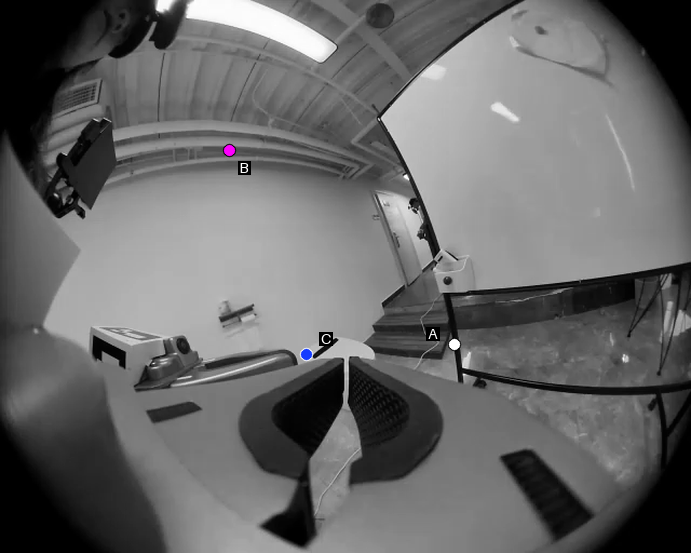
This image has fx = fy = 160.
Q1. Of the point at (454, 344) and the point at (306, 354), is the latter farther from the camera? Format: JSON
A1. {"answer": true}

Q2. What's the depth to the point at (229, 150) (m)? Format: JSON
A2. {"answer_m": 1.19}

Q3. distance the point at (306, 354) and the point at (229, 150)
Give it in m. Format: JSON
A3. {"answer_m": 2.10}

